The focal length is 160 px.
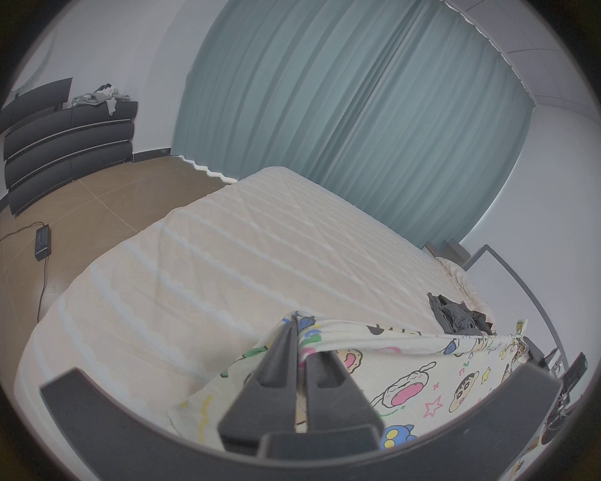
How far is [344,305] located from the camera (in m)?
0.320

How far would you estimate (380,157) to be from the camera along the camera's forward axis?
1145 mm

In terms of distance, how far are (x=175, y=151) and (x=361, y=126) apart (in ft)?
6.156

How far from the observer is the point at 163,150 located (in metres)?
1.280

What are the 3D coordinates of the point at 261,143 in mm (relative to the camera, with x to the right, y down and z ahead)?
(-329, -843, 1267)

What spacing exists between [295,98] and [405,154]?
99.6 centimetres

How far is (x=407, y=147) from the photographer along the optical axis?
3.471ft

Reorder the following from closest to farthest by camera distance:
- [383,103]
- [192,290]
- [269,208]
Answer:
[192,290], [269,208], [383,103]

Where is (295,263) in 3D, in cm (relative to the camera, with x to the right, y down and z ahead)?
(-0.8, 5.1, 35.7)

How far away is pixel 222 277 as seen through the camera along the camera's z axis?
0.248 meters

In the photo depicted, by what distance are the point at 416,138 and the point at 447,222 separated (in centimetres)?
92.2

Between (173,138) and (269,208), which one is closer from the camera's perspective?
(269,208)

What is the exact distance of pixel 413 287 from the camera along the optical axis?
0.540m

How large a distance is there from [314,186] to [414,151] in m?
0.947

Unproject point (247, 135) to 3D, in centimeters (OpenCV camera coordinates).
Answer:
(-45.8, -92.6, 124.3)

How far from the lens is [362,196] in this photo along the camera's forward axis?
134.1 centimetres

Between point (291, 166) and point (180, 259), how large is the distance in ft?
4.244

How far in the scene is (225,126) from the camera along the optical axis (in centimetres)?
122.0

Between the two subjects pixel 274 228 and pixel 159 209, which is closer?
pixel 274 228

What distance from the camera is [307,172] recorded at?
52.41 inches

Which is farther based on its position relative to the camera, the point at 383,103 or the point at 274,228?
the point at 383,103

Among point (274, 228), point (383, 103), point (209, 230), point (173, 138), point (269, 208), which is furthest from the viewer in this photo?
point (173, 138)

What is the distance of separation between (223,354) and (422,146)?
5.496 feet
